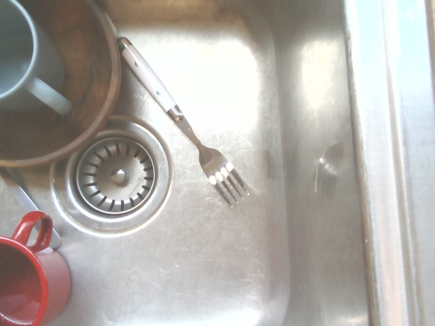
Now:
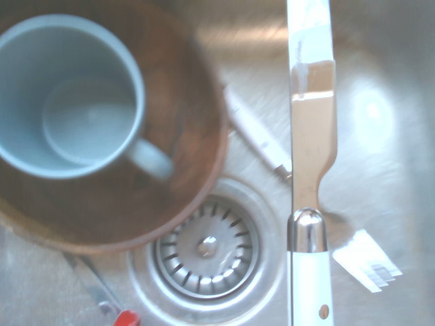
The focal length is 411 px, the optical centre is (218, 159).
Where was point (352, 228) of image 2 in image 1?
[224, 160]
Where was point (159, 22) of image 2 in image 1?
out of view
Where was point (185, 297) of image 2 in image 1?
[96, 212]
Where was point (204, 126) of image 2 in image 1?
[107, 77]
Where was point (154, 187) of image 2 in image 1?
[70, 125]
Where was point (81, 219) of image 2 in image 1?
[10, 146]
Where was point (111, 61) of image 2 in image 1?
[25, 23]
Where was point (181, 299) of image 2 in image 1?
[91, 213]
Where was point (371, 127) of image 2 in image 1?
[245, 81]
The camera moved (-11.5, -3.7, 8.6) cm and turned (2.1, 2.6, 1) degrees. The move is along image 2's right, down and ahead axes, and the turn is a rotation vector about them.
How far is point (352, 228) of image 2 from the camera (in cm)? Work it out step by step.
In image 1: (224, 160)
Lens distortion: small
With the camera's turn undone = (224, 160) rotated by (-2.1, -2.6, -1) degrees = (205, 175)
Shift in x = 205 - 352 = -147 px
Pixels from centre = 205 - 218 = -13 px
Depth = (focal length × move right - pixels from centre × move ahead) / shift = (411 × (-11.5) - (-13) × 8.6) / (-147) = (-4726.5 - (-111.8)) / (-147) = -4614.7 / (-147) = 31.4 cm
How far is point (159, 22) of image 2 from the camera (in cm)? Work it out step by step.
In image 1: out of view, so can't triangulate
Depth by eye ≈ 29.2 cm
